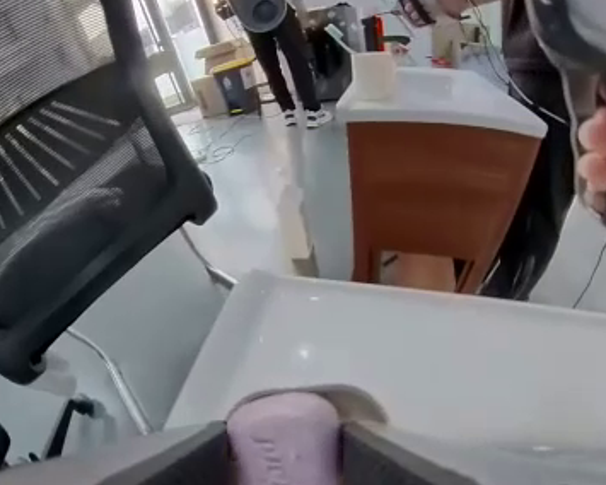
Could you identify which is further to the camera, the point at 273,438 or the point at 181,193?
the point at 181,193

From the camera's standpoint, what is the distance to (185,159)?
0.39 meters

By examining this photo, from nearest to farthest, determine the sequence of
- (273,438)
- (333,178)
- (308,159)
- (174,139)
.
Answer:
(273,438)
(174,139)
(333,178)
(308,159)

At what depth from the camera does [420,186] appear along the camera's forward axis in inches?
21.89

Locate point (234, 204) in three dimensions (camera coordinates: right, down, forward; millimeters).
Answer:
(-355, -208, 1351)

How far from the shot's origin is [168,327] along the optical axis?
0.75 metres

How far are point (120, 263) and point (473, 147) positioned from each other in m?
0.65

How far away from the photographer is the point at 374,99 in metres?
0.52

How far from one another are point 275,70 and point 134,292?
1803 mm

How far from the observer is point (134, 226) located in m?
0.35

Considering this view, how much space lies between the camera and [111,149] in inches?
13.04

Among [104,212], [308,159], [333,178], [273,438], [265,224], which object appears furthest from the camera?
[308,159]

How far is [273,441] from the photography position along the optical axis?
6.9 centimetres

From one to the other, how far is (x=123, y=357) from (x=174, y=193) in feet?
2.12

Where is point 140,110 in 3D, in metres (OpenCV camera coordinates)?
(-0.240, -0.212, 0.348)

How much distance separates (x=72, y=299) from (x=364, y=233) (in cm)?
65.3

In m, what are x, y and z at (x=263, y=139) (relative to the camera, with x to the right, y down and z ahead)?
(-0.293, -0.801, 1.975)

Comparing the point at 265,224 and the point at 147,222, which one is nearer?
the point at 147,222

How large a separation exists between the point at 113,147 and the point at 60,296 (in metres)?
0.23

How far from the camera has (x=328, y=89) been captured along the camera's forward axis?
225.3 cm

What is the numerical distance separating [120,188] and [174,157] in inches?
3.74

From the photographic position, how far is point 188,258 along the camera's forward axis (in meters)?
0.97
